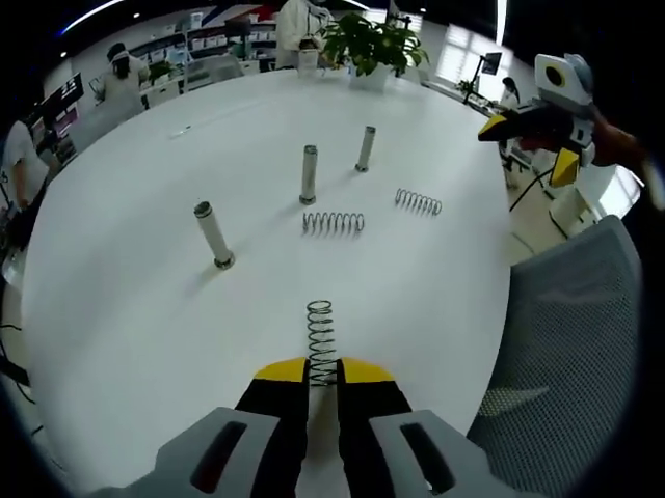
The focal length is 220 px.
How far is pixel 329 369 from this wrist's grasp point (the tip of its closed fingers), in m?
0.013

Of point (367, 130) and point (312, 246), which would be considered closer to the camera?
point (312, 246)

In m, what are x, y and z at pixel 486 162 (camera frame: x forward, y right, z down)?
(0.379, 0.375, -0.227)

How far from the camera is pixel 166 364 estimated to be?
0.357 feet

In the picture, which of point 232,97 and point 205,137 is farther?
point 232,97

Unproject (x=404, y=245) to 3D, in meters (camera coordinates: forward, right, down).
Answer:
(0.191, 0.070, -0.012)

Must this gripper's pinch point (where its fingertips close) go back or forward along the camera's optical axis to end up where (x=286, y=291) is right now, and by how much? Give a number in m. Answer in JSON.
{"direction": "forward", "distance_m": 0.039}

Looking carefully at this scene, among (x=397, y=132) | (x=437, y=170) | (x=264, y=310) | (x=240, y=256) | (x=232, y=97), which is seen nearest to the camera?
(x=264, y=310)

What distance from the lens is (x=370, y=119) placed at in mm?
388

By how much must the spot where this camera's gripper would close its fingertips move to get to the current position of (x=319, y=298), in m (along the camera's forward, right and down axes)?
(0.038, -0.009, -0.031)

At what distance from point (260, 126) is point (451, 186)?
1.075 feet

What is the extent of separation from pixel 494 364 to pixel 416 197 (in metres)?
0.190

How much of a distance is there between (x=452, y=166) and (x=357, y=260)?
0.939 feet

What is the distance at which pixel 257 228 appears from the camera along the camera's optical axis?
184 mm

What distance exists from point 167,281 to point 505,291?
1.048 ft

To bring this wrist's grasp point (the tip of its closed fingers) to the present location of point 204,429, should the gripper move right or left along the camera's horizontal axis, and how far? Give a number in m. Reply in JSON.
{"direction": "left", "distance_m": 0.040}

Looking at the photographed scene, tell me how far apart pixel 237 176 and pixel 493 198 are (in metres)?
0.381

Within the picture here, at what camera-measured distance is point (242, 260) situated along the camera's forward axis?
0.164m

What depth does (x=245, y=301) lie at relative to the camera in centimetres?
14.6

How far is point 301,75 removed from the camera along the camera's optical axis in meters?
0.699

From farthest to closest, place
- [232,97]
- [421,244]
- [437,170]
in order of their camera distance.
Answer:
1. [232,97]
2. [437,170]
3. [421,244]

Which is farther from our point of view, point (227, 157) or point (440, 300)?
point (227, 157)

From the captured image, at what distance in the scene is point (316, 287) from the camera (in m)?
0.158

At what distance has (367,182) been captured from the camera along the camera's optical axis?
241mm

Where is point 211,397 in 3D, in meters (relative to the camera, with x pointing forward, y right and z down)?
(0.104, -0.073, 0.087)

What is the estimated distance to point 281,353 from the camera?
128mm

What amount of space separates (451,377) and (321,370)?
3.77 inches
